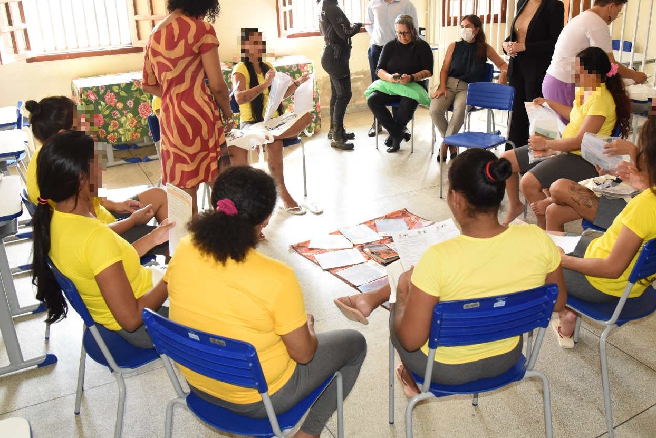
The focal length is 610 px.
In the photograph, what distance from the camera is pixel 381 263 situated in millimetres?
3556

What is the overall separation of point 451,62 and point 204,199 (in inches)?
99.1

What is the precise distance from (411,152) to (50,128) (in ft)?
11.6

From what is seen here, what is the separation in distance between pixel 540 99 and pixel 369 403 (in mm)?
2358

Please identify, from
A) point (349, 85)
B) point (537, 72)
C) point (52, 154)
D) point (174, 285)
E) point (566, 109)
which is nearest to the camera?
point (174, 285)

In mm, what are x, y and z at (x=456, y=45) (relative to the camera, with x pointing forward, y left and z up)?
(5168, -1107, 1500)

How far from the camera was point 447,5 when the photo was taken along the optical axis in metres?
6.98

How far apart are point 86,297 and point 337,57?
413 centimetres

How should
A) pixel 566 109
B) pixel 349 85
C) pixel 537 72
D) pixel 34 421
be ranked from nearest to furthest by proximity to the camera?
pixel 34 421, pixel 566 109, pixel 537 72, pixel 349 85

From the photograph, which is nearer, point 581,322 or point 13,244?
point 581,322

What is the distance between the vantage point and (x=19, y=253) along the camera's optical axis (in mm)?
4002

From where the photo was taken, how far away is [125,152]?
6141mm

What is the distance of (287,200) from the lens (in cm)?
443

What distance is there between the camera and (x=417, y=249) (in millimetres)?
2310

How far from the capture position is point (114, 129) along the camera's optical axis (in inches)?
227

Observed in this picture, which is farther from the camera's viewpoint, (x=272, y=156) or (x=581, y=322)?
(x=272, y=156)

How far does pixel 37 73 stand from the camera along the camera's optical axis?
5.87m

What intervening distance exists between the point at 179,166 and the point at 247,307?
2.02 m

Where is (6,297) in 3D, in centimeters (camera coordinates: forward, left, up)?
(278, 142, -34)

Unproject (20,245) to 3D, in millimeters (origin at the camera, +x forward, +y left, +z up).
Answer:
(4109, 2009, -174)

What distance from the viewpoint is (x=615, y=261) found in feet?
6.89

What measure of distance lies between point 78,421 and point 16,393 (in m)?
0.40

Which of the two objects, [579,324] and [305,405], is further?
[579,324]
